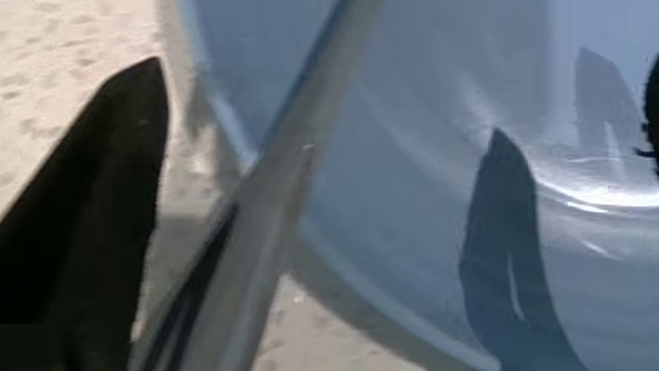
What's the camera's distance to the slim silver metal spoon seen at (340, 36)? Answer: 0.155 m.
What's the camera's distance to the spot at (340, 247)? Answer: 0.144 m.
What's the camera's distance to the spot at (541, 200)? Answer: 0.158 m.
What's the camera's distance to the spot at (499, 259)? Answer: 0.152 m.
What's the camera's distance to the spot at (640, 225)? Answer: 0.156 m.
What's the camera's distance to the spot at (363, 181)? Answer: 0.149 m.
